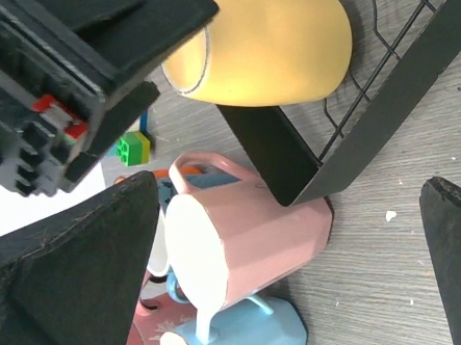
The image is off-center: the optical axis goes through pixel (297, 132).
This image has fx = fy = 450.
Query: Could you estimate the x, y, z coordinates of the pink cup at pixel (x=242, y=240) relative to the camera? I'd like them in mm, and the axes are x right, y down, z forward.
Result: (-35, 70, 292)
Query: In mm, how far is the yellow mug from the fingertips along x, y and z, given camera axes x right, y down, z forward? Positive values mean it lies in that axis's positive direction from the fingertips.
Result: (-14, -60, 105)
